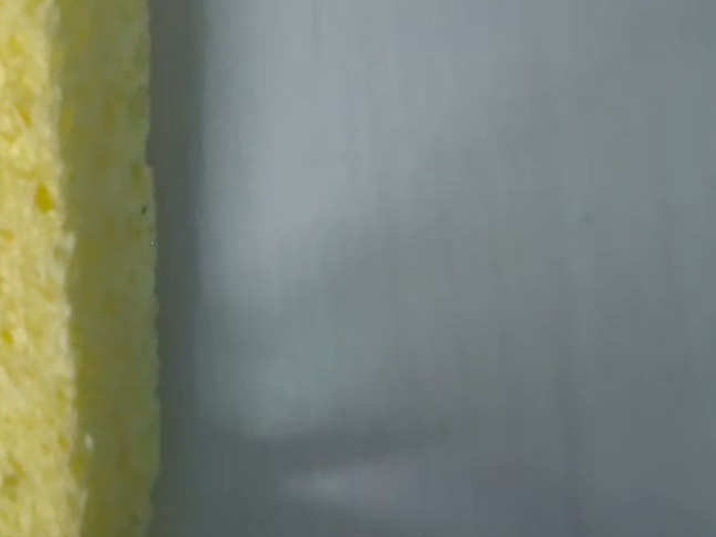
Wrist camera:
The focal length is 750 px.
### Camera distance of the surface at (352,53)? [m]
0.088 m.

### How far does the camera sit from the surface at (546,92)? [m]
0.083 m.

### Find the depth of the surface at (509,227). [m]
0.087 m.

### In this photo, does the surface at (371,481) lie less than 0.2 m from the point the shot was taken from?
Yes.

### What's the distance to the surface at (260,397) from the camera position? [m]
0.098 m.

### Need depth of the surface at (319,399) from the camera. [m]
0.096 m.

